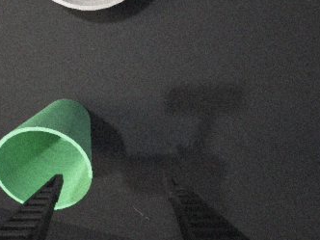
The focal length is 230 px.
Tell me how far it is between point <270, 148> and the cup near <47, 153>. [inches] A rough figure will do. 11
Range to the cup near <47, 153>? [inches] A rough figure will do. 10
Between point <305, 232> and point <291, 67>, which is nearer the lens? point <291, 67>
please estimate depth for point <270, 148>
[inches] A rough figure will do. 14
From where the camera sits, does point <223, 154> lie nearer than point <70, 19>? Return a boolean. false
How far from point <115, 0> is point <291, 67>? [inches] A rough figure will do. 8
